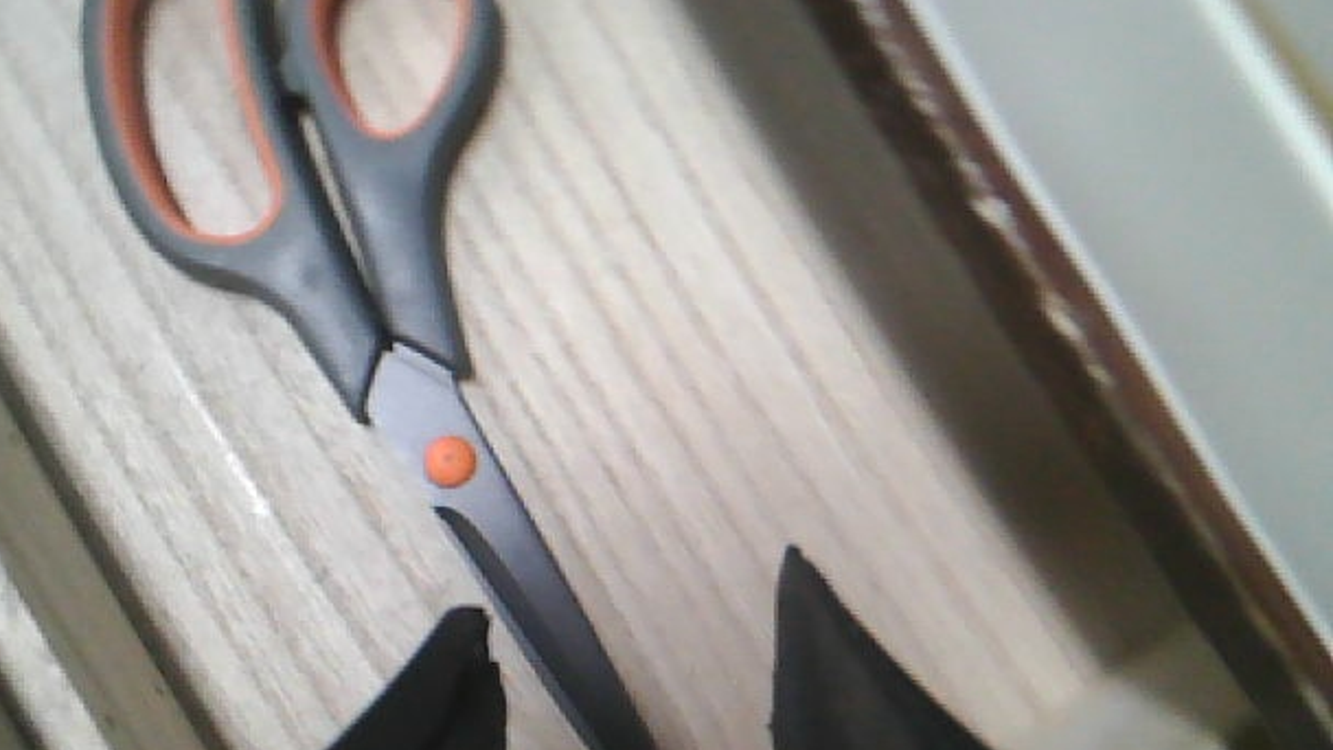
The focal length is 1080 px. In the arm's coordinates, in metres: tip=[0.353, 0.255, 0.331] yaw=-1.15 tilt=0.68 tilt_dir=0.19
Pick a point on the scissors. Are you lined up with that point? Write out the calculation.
Scissors: pixel (384, 334)
Spot straight below the gripper: (567, 698)
Offset right in the image ~ -0.036 m
Offset up in the image ~ 0.067 m
Image right, in the arm's axes = (cos(yaw), sin(yaw)) = (cos(-1.15), sin(-1.15)) = (0.408, -0.913)
Image up, in the arm's axes = (-sin(yaw), cos(yaw)) = (0.913, 0.408)
Move = offset right * image right + offset up * image up = -0.036 * (0.408, -0.913) + 0.067 * (0.913, 0.408) = (0.046, 0.060) m
New position = tip + move = (0.353, 0.255) + (0.046, 0.060) = (0.399, 0.315) m
Length of the move = sqrt(0.046**2 + 0.060**2) = 0.076 m
Lined up (within 0.02 m)? 0.076 >= 0.02, so no
